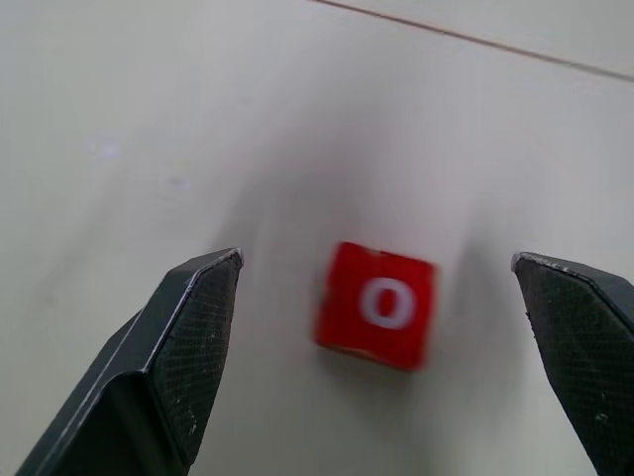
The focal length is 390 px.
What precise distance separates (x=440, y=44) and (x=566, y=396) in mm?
143

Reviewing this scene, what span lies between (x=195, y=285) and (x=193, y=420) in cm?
2.4

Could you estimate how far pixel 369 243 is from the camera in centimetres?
12.4

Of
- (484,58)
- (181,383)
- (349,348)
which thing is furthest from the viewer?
(484,58)

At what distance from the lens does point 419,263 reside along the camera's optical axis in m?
0.108

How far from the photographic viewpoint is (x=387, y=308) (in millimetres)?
102

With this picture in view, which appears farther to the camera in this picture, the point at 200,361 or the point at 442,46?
the point at 442,46

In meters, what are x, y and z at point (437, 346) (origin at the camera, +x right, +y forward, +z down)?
(0.035, 0.109, 0.031)

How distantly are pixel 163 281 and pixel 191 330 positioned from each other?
0.036ft

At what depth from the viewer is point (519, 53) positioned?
157 millimetres

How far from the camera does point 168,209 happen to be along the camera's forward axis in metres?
0.133

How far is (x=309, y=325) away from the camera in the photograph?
11.4cm

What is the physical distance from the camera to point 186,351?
6.7 centimetres

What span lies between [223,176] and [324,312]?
0.064 metres

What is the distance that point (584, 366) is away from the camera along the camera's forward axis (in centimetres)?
7.2

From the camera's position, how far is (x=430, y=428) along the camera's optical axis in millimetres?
103

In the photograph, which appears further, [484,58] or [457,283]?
[484,58]

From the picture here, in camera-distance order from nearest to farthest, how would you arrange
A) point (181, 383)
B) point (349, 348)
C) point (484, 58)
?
1. point (181, 383)
2. point (349, 348)
3. point (484, 58)

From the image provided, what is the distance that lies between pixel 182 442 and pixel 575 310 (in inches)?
2.98

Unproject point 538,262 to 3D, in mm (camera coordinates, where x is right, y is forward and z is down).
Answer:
(52, 89, 6)

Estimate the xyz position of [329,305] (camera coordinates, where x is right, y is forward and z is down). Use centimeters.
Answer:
(0.5, 10.6, 1.9)

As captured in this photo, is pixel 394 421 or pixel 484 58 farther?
pixel 484 58
